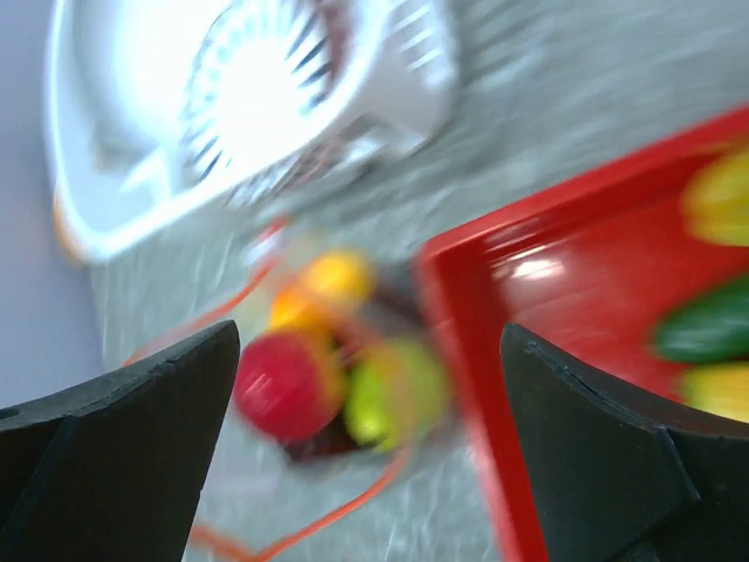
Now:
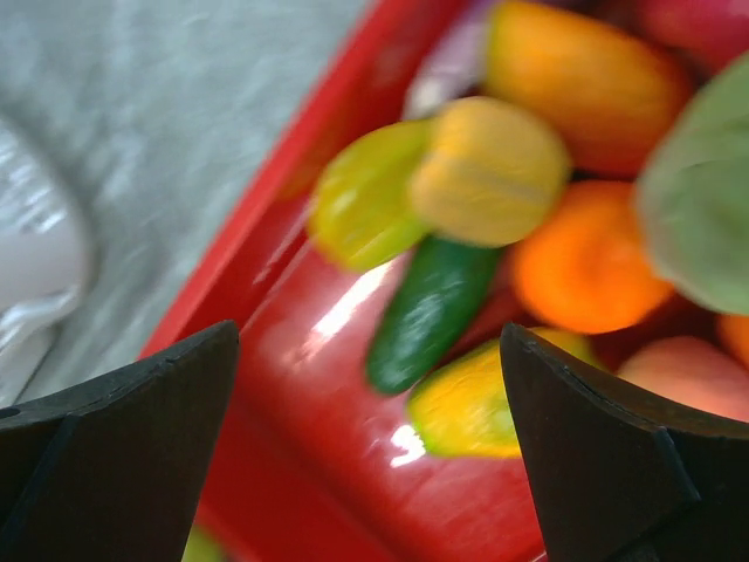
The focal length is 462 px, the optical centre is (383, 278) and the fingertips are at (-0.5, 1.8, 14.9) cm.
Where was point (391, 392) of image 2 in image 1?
[673, 357]
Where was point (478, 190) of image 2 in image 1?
out of view
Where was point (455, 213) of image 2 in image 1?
out of view
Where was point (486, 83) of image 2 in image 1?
out of view
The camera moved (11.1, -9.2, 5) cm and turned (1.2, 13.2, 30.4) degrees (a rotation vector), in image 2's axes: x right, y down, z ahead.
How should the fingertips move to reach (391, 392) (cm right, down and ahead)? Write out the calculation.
In image 1: (673, 357)
Lens distortion: small
Without the rotation = (673, 357) rotated by (-1.2, -13.2, -30.4) degrees = (548, 242)
Parallax in x = 548 - 391 = 157 px
Pixels from centre = 548 - 383 = 165 px
Depth = (focal length * move right - pixels from centre * move ahead) / parallax = (462 * 11.1 - 165 * 5) / 157 = (5128.2 - 825) / 157 = 4303.2 / 157 = 27.4 cm
Right of the camera = (x - centre x) * depth / focal length = (391 - 383) * 27.4 / 462 = 0.5 cm
Down from the camera = (y - centre y) * depth / focal length = (392 - 278) * 27.4 / 462 = 6.8 cm
Offset = (right, down, depth) - fingertips = (0.5, 6.8, 27.4) - (-0.5, 1.8, 14.9) = (1.0, 5.0, 12.5) cm
Is that point where the fingertips would close? no
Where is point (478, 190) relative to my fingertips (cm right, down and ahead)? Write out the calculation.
In image 1: out of view, so can't triangulate
Estimated depth: about 18.2 cm
Right of the camera = (x - centre x) * depth / focal length = (478 - 383) * 18.2 / 462 = 3.7 cm
Down from the camera = (y - centre y) * depth / focal length = (190 - 278) * 18.2 / 462 = -3.5 cm
Offset = (right, down, depth) - fingertips = (3.7, -3.5, 18.2) - (-0.5, 1.8, 14.9) = (4.2, -5.3, 3.3) cm
Is that point where the fingertips would close? no
